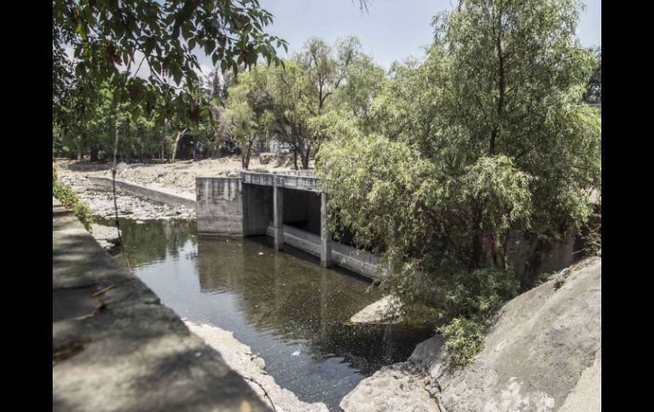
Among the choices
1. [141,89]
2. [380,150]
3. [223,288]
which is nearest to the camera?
[141,89]

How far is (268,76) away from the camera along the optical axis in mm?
28594

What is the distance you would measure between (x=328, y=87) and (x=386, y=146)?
1910 cm

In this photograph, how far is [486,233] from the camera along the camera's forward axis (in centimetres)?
1108

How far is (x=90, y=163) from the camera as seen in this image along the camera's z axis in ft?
199

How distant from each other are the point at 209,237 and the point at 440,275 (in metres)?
19.9

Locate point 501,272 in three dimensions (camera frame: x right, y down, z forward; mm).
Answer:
(4356, 1653, 10352)

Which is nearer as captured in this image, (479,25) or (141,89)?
(141,89)

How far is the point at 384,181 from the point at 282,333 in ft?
20.9

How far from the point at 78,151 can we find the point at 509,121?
62.2 meters

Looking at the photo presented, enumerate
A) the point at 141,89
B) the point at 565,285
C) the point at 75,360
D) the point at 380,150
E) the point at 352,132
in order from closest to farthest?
the point at 75,360
the point at 141,89
the point at 565,285
the point at 380,150
the point at 352,132

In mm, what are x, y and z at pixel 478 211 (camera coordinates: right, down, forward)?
(3943, 133, 10789)

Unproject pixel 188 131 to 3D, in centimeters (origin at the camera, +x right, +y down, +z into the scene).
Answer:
(-1906, -1026, 5694)

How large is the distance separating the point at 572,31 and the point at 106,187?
51.1 metres

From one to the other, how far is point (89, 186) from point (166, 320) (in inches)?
2232

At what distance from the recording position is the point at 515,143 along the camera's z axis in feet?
34.8

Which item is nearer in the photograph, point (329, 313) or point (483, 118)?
point (483, 118)

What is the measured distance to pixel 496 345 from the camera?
895cm

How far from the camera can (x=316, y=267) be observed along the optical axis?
21.2m

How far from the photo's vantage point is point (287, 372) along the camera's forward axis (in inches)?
443

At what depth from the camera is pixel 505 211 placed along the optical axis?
10.2 meters

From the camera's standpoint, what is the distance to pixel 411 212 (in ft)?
35.0

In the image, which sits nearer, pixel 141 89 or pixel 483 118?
pixel 141 89
